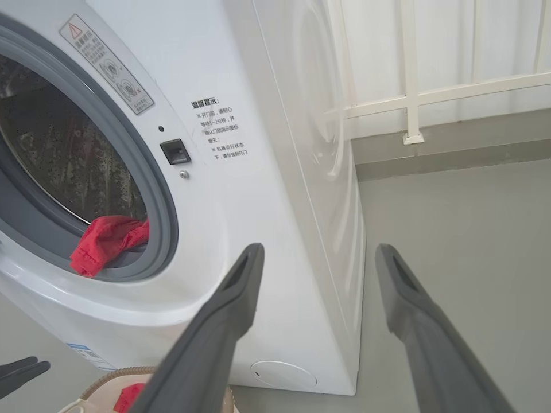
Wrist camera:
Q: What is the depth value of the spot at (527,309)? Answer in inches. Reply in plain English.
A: 17.4 inches.
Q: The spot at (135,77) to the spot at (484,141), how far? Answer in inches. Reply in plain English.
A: approx 37.7 inches
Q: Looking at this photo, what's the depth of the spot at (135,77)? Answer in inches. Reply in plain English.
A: About 9.0 inches from the camera.
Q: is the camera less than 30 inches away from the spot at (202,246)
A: Yes.
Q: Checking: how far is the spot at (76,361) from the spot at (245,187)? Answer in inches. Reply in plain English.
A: 29.8 inches or so.
